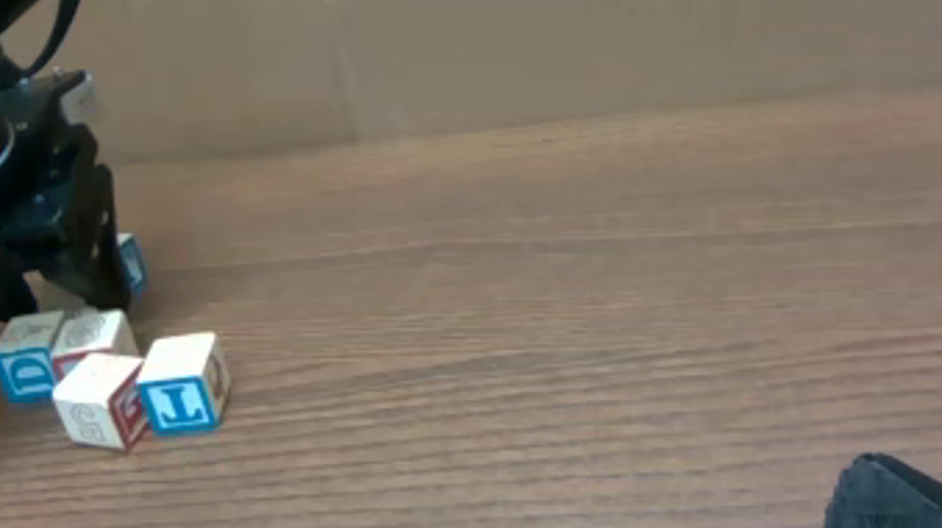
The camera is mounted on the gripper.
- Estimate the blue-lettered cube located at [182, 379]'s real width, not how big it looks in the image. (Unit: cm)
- 4 centimetres.
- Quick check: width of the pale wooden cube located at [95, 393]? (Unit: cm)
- 4 centimetres.
